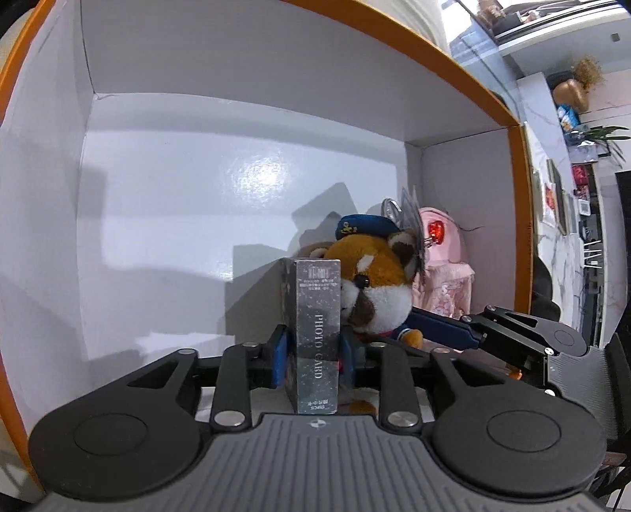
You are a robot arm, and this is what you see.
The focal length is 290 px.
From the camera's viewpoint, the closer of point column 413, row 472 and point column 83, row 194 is point column 413, row 472.
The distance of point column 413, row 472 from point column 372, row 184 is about 20.6 cm.
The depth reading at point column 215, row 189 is 15.7 cm.
